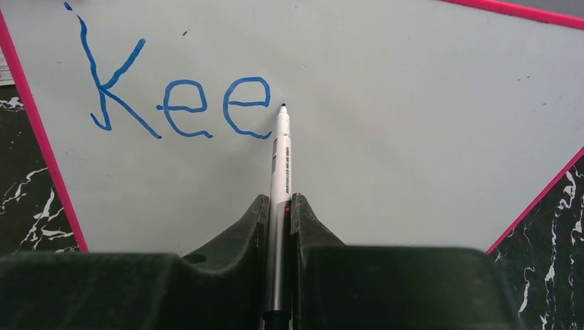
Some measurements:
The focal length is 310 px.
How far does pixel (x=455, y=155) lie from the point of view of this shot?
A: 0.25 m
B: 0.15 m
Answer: A
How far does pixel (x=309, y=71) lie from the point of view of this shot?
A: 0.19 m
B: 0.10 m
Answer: A
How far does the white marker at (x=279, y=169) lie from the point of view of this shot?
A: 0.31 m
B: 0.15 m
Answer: B
